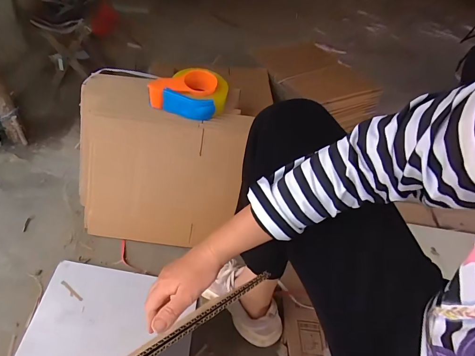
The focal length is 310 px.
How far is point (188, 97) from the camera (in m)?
0.707
